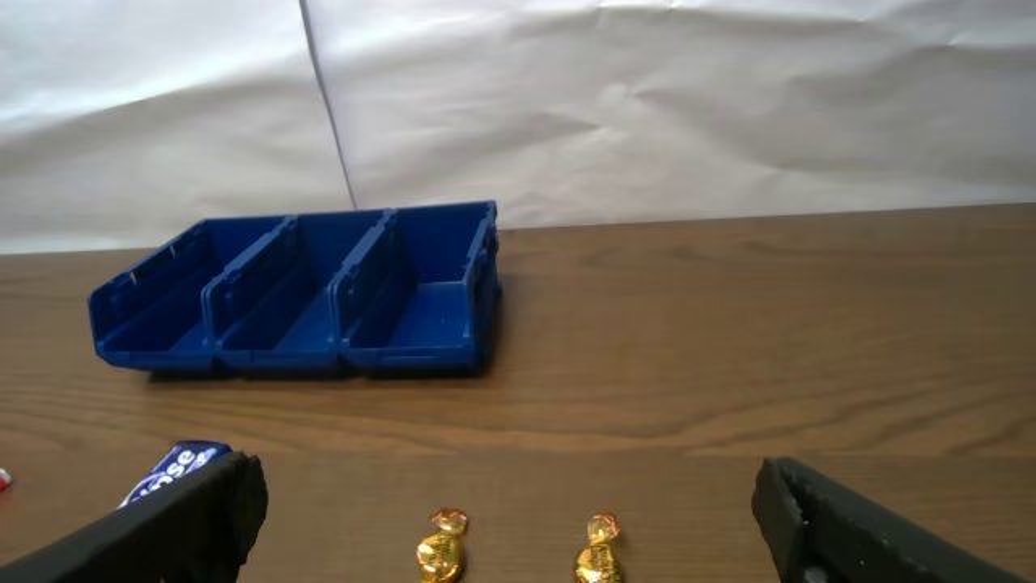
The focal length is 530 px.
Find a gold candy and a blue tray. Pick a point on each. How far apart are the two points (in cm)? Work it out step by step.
Gold candy: pixel (441, 549), depth ≈ 26.2 cm
Blue tray: pixel (282, 290), depth ≈ 46.8 cm
Offset across the image ≈ 21.4 cm
Depth offset = 46.8 − 26.2 = 20.6 cm
Straight-line distance = √(offset across the image² + depth offset²) = √(21.4² + 20.6²) = 29.7 cm
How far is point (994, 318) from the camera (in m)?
0.392
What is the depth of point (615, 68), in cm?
51.4
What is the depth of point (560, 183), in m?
0.579
